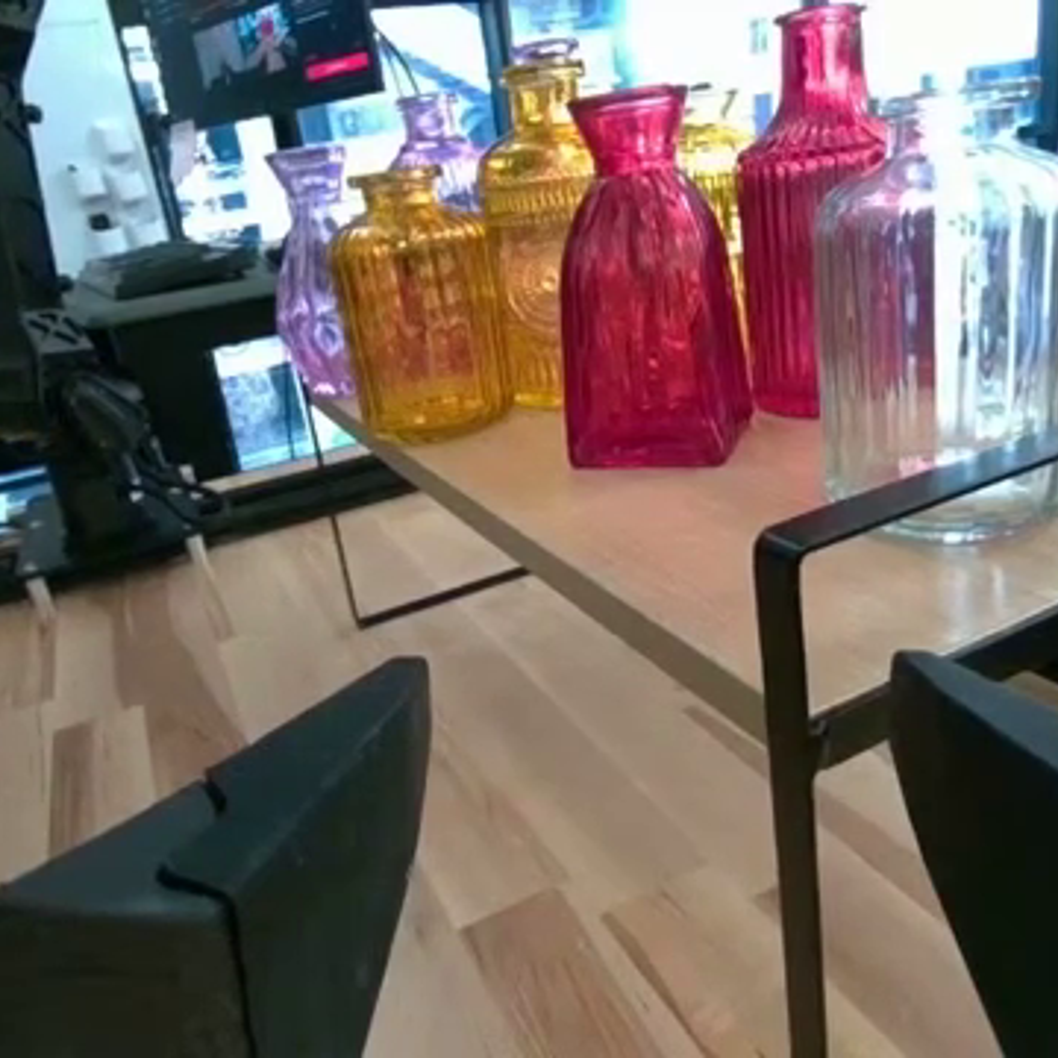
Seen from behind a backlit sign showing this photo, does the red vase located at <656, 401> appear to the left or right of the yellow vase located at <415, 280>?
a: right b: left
b: left
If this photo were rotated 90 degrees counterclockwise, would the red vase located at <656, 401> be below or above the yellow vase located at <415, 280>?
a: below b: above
b: above
